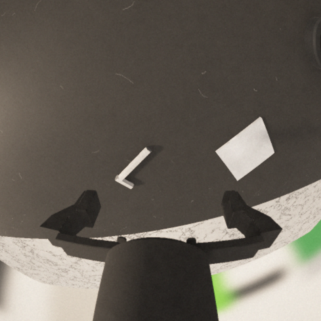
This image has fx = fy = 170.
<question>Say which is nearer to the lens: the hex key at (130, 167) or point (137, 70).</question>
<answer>point (137, 70)</answer>
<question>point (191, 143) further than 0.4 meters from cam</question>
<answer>nope</answer>
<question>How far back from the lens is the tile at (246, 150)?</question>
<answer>around 0.233 meters</answer>
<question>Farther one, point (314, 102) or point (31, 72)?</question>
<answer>point (314, 102)</answer>
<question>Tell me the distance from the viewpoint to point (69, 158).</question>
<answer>around 0.208 meters</answer>
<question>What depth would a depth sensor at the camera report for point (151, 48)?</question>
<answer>around 0.144 meters</answer>
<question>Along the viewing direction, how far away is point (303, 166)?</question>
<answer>around 0.291 meters</answer>
